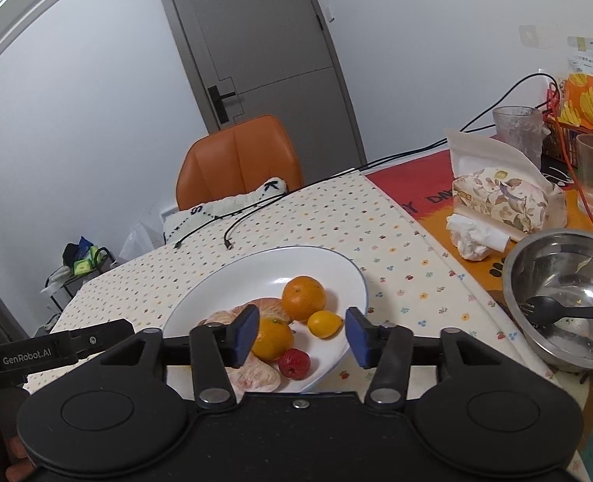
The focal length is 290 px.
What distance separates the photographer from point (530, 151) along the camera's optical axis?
0.926ft

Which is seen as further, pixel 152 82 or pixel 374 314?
pixel 152 82

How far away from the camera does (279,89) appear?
5.191ft

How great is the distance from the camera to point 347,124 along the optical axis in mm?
1747

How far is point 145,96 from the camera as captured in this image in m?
1.441

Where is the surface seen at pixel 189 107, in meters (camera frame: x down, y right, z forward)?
(-0.798, -0.646, 1.535)

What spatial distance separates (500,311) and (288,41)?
1794 mm

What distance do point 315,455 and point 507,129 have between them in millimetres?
415

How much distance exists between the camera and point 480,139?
0.256 metres

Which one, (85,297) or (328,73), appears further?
(328,73)

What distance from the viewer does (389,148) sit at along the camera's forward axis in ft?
4.705

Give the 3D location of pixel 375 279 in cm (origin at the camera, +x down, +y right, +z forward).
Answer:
(4.1, 8.4, 30.1)

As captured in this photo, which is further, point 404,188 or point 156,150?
point 156,150

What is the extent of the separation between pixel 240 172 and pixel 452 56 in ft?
2.699

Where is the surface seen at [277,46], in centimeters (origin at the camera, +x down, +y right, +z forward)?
(-115.8, -12.0, 146.2)

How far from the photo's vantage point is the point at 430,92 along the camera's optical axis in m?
0.894

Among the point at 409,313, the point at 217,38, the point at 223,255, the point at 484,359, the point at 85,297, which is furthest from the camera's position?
the point at 217,38

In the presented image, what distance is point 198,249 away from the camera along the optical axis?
1.711 ft

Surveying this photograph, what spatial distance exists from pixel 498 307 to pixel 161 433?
0.841 feet

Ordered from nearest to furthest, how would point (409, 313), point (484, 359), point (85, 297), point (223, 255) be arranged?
point (484, 359) < point (409, 313) < point (223, 255) < point (85, 297)

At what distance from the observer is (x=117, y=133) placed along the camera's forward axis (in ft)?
4.892

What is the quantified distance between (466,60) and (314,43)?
1152 mm

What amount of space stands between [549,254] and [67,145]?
224.1 cm
